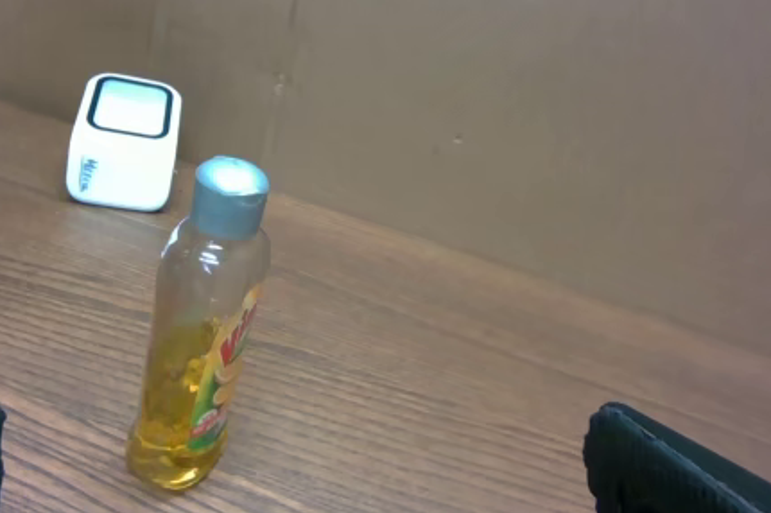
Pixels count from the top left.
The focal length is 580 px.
Forward distance along the gripper's pointing direction, fingertips to the yellow bottle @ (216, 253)? Tell me briefly. Answer: Something like 5.5 inches.
sideways offset the yellow bottle vs gripper
Tell me briefly. Answer: About 1.5 inches left, I think.
